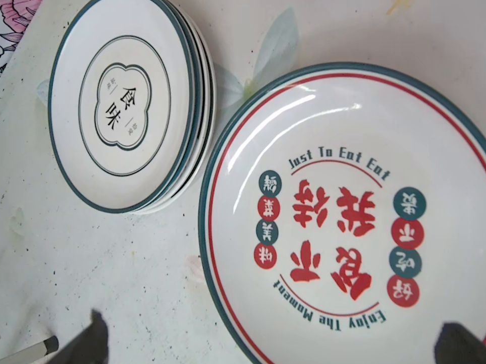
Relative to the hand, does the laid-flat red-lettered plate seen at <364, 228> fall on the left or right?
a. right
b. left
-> a
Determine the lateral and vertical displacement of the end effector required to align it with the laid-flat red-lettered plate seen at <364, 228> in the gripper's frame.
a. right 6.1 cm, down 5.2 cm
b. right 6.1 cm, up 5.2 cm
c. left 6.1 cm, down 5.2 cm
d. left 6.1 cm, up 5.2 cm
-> a
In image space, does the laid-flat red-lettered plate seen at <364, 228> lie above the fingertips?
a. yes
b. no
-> a
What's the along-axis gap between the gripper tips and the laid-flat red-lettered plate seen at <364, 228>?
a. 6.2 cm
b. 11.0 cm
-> b
